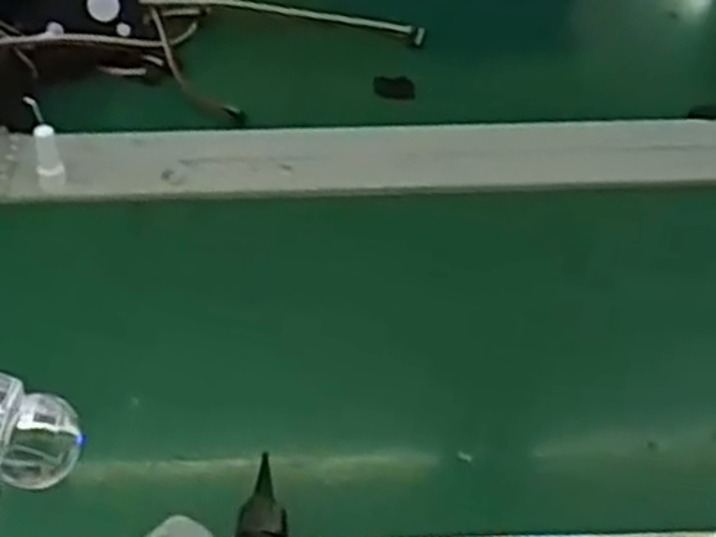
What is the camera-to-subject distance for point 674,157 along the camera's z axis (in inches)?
32.19

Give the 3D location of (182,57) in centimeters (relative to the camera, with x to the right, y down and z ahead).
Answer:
(-15.7, -18.8, 88.6)

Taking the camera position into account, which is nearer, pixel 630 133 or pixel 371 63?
pixel 630 133

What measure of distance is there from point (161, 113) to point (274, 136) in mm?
137

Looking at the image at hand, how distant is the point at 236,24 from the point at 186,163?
22.8cm

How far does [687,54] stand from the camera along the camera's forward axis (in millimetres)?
1659

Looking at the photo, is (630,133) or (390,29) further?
(390,29)

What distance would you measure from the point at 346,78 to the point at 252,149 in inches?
6.55

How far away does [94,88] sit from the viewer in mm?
872

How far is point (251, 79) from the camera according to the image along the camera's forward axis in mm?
878

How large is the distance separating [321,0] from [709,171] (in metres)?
0.502

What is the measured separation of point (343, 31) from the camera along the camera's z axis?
95.1 centimetres

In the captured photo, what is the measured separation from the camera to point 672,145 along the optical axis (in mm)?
826

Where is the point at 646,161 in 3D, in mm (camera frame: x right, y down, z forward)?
(225, -84, 809)

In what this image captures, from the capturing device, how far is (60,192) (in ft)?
2.439

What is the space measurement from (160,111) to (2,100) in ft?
0.443

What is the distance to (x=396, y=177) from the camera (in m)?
0.770

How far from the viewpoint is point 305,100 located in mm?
864

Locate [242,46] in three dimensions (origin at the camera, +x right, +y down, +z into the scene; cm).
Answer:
(-10.6, -20.3, 91.2)

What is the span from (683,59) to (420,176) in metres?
1.042
